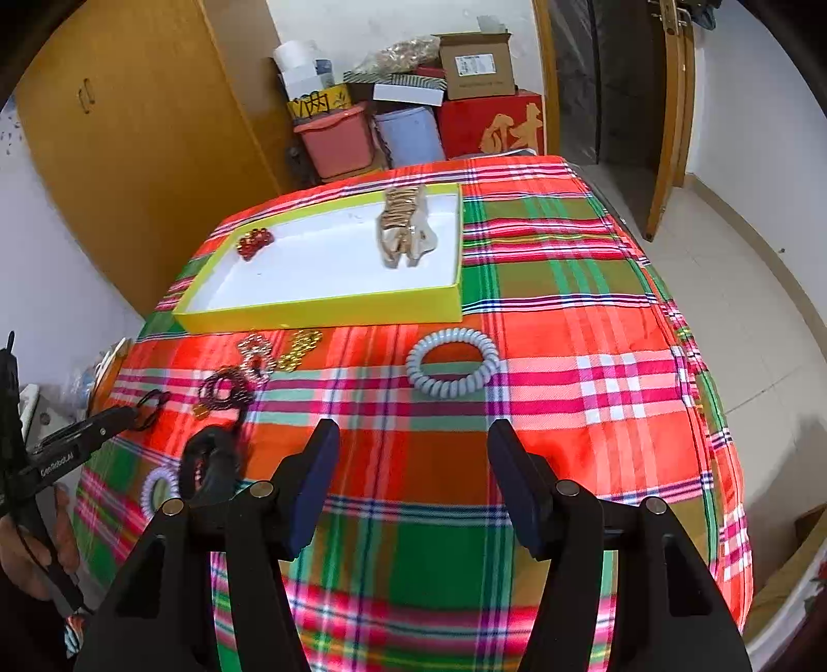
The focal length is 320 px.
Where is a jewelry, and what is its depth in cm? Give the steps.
Position in the image: (429, 386)
Edge pixels: (408, 378), (495, 347)
Size in pixels = √((495 − 408)² + (378 − 347)²) = 92 px
Real size ≈ 5.6 cm
Distance = focal length × real size ÷ size in pixels = 320 × 5.6 ÷ 92 = 19.5 cm
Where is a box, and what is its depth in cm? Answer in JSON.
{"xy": [492, 124], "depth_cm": 89.3}
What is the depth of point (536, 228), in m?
0.260
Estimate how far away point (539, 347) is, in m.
0.187
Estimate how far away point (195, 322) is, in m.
0.256
